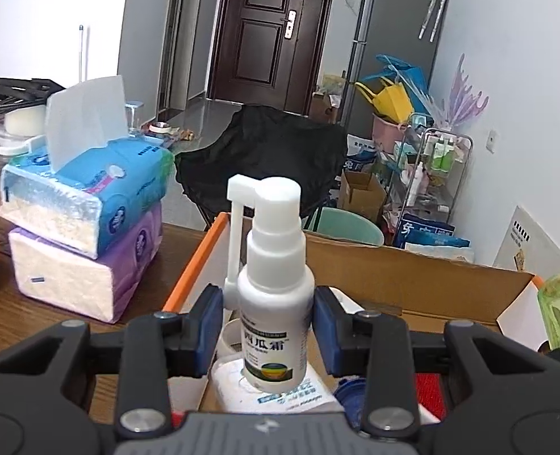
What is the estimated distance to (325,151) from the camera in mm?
1498

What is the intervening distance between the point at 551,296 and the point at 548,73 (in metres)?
1.344

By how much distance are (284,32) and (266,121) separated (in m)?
2.933

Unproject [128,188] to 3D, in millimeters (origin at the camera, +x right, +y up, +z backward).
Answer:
(-116, 28, -310)

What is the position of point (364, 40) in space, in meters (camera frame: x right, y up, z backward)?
(0.556, 1.202, -2.532)

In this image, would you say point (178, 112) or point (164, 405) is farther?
point (178, 112)

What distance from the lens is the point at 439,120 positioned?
6.531 feet

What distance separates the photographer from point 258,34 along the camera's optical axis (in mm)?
4075

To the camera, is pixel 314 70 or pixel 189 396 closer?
pixel 189 396

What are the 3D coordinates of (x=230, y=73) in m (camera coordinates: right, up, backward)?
(-0.520, 1.628, -4.285)

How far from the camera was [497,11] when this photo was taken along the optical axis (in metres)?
1.570

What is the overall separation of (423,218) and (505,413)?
1.898 metres

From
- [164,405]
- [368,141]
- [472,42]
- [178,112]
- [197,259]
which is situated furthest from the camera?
[178,112]

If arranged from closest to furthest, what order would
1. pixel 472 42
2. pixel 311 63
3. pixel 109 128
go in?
pixel 109 128 → pixel 472 42 → pixel 311 63

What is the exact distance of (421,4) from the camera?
2.365 meters

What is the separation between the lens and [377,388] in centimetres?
7.2

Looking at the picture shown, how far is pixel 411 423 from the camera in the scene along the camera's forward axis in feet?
0.201

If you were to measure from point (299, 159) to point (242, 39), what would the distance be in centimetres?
312.5

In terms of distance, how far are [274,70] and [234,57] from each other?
0.452 meters

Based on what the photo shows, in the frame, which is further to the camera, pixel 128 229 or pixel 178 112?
pixel 178 112

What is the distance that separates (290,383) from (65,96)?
247 millimetres

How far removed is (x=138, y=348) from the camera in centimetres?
8.4

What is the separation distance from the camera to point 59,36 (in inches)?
86.61
